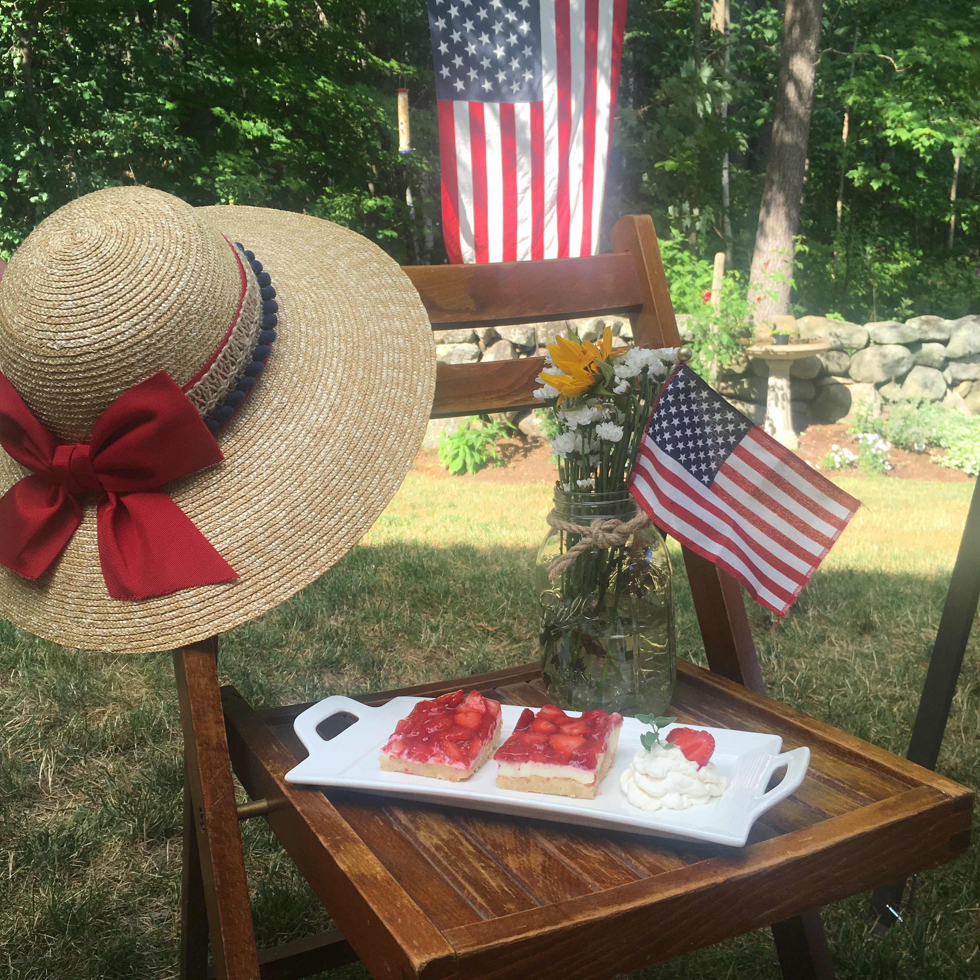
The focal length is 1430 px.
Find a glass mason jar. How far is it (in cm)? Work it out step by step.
Position in the image: (606, 613)
Edge pixels: (594, 494), (619, 711)
Span in the image = √((619 − 594)² + (711 − 494)²) = 218 px
True span ≈ 16.5 cm
Distance = focal length × true span / span in the image = 1430 × 16.5 / 218 = 108.2 cm
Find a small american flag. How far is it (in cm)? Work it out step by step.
Position in the image: (735, 492)
Edge pixels: (653, 412), (813, 570)
Span in the image = √((813 − 653)² + (570 − 412)²) = 225 px
True span ≈ 17.6 cm
Distance = focal length × true span / span in the image = 1430 × 17.6 / 225 = 111.9 cm
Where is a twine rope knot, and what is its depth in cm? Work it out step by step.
Position in the image: (592, 537)
Edge pixels: (548, 563), (649, 518)
Span in the image = √((649 − 548)² + (563 − 518)²) = 111 px
True span ≈ 8.1 cm
Distance = focal length × true span / span in the image = 1430 × 8.1 / 111 = 104.4 cm
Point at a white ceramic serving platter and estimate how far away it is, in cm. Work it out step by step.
Position in the image: (603, 810)
Edge pixels: (289, 770), (783, 798)
Span in the image = √((783 − 289)² + (798 − 770)²) = 495 px
True span ≈ 32.5 cm
Distance = focal length × true span / span in the image = 1430 × 32.5 / 495 = 93.9 cm
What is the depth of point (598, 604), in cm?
107.0
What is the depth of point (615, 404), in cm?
106.2
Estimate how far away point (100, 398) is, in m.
0.947
